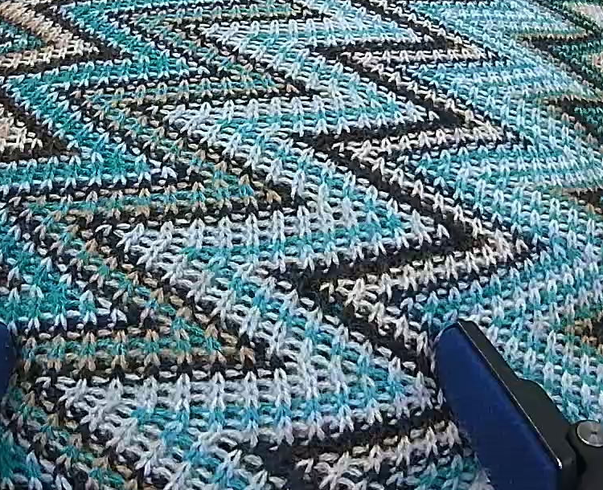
Which has the larger distance to the camera, the spot at pixel (431, 51) or the spot at pixel (53, 162)? spot at pixel (431, 51)
Is the spot at pixel (412, 313) set back farther from the camera than the spot at pixel (379, 85)? (yes/no) no
depth from camera for the spot at pixel (454, 11)
(in centimeters) Just the number. 18.4
How far into the scene is the spot at pixel (295, 194), counting from the camera? (in centimeters) Just the number. 13.0
Estimate the camera's range to the spot at pixel (239, 308). (in centimeters) Just the number. 11.2
